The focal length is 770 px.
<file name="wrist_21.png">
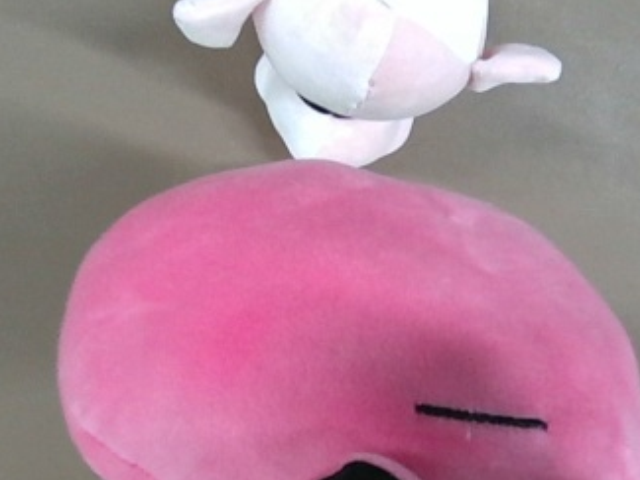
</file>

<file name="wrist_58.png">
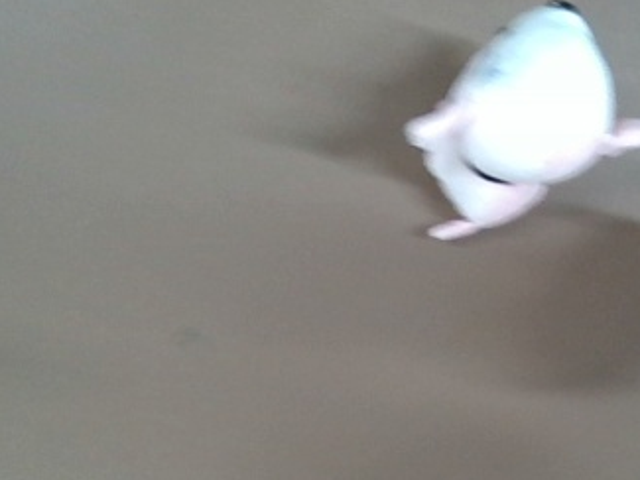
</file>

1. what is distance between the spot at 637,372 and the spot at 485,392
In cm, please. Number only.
14.2
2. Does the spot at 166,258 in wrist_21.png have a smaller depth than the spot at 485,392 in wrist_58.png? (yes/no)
yes
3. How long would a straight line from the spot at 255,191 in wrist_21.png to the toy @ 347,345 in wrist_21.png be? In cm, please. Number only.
5.2
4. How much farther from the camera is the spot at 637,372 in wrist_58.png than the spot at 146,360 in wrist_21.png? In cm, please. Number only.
47.7
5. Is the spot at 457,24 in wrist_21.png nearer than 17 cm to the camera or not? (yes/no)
no
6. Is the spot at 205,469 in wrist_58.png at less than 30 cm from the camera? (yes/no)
no
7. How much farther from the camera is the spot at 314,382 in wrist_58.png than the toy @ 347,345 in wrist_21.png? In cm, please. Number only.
48.0
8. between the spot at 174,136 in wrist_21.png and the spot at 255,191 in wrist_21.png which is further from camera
spot at 174,136 in wrist_21.png
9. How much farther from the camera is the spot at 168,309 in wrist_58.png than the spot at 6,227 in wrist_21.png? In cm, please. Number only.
15.6
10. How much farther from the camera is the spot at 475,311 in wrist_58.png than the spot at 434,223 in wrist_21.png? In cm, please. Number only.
45.4
